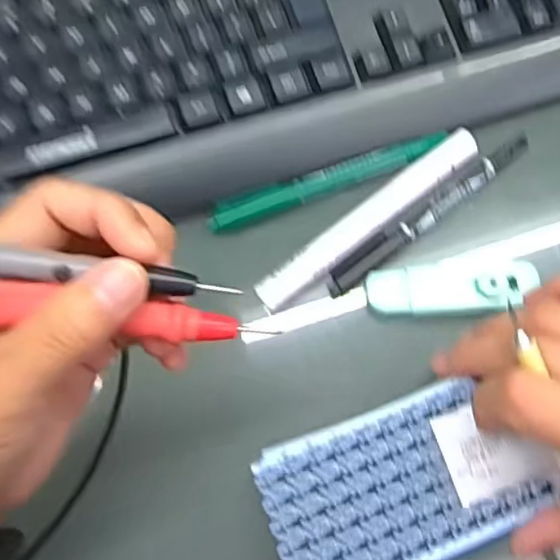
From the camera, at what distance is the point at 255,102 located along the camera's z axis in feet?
1.030

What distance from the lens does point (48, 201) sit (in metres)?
0.207

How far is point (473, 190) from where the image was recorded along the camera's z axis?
31.5 centimetres

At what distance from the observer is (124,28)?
1.041 feet

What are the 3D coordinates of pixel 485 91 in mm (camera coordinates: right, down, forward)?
(117, -108, 319)

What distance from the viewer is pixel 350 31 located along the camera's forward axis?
0.315 m

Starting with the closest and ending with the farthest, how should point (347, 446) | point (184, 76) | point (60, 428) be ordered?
point (60, 428)
point (347, 446)
point (184, 76)

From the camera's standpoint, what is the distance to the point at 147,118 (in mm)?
313

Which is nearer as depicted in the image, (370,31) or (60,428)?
(60,428)

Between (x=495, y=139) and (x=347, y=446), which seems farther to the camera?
(x=495, y=139)

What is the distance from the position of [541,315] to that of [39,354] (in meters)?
0.188

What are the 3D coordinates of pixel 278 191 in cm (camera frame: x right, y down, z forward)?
(0.1, -4.9, 32.1)

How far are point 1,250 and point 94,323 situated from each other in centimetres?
4.3

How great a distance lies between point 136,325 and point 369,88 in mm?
191

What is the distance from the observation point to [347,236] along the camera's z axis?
1.021 ft

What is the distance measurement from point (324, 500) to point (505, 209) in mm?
175

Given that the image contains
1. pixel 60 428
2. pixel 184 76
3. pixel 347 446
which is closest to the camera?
pixel 60 428

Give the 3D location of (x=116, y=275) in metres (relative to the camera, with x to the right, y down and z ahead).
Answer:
(-0.049, -0.003, 0.196)

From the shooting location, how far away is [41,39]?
1.053 ft

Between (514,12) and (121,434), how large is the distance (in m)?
0.305

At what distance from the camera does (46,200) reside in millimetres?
207

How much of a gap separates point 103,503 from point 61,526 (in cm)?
1.9

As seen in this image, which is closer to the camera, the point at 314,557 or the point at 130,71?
the point at 314,557
